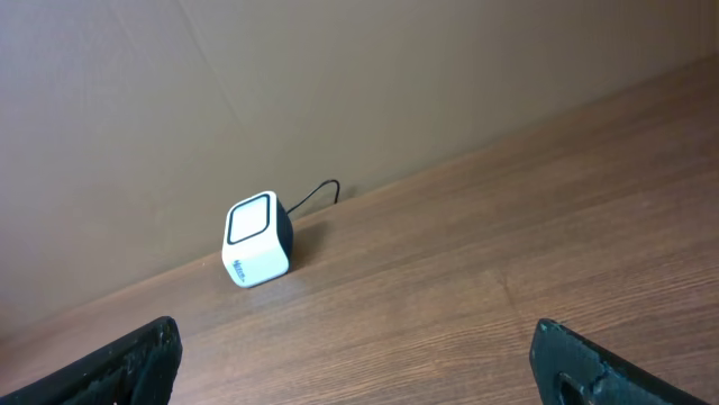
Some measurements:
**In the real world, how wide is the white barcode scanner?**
Width-wise, the white barcode scanner comes in at 110 mm.

